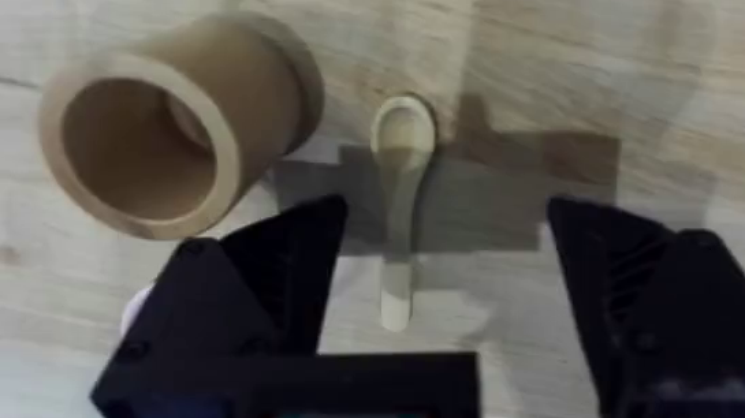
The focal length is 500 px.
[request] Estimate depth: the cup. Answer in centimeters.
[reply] 17.9
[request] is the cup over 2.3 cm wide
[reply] Yep
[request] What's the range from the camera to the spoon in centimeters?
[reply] 20.4
